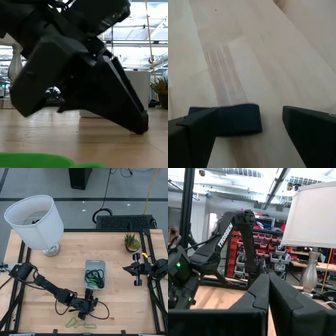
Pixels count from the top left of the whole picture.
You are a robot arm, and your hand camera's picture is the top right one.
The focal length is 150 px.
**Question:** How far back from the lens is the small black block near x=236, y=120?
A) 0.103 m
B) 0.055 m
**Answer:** A

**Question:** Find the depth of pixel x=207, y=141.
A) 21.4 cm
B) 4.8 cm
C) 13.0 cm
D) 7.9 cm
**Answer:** D

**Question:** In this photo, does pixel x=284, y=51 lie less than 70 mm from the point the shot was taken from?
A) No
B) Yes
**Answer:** A

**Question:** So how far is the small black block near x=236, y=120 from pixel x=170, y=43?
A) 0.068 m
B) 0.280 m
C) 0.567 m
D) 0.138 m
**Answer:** D

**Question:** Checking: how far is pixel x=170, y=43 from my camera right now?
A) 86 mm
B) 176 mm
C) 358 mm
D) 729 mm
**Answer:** B

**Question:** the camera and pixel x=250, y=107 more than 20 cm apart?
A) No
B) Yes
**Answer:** A

